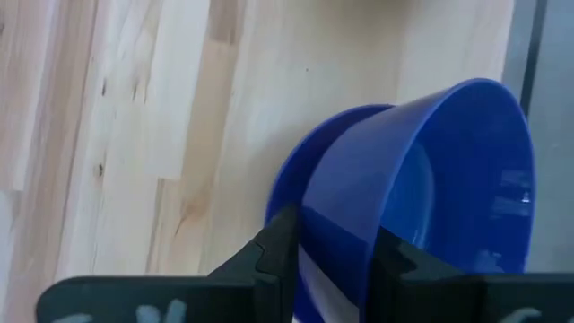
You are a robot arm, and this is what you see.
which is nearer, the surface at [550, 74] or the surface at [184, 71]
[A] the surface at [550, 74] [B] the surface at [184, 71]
B
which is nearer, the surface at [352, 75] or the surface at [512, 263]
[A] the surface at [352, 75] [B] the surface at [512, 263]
B
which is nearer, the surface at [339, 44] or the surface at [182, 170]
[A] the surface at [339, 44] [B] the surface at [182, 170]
A
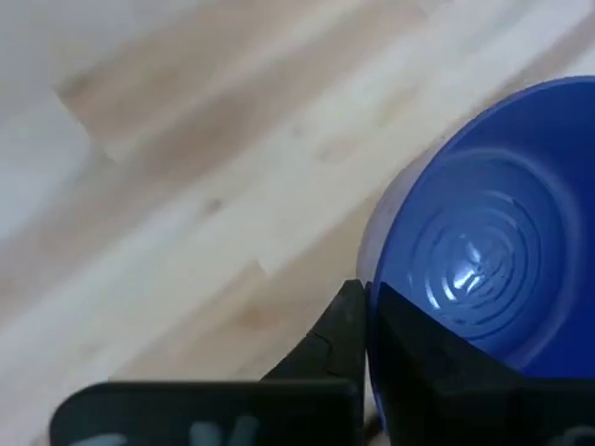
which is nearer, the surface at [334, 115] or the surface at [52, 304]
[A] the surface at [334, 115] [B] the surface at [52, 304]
B
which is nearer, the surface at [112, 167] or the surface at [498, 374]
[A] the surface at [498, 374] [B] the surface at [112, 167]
A
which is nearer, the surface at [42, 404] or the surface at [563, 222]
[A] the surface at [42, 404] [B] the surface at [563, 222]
B
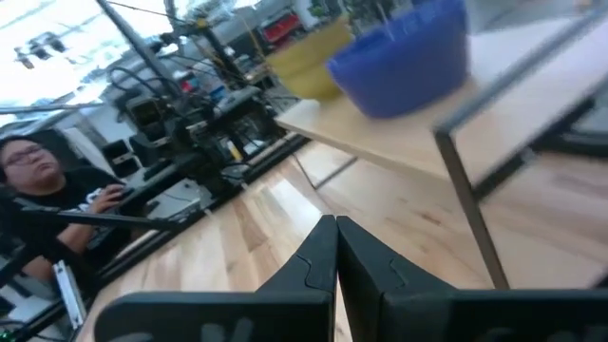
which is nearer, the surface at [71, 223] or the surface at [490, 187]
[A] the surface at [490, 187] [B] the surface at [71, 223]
A
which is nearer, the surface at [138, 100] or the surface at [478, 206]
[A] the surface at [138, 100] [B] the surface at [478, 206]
B
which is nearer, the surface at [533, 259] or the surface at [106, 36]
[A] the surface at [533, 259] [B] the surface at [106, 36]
A
